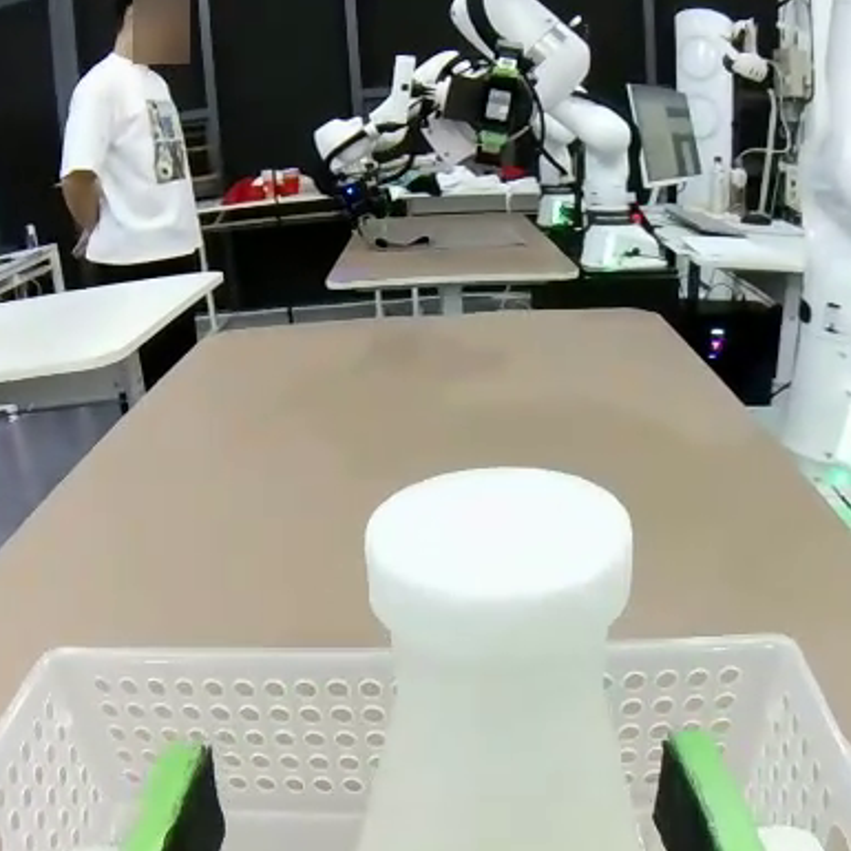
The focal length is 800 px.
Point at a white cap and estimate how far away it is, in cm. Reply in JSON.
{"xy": [496, 558], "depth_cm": 14.5}
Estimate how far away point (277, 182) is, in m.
3.844
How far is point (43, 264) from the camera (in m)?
3.623
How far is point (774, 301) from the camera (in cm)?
228.0
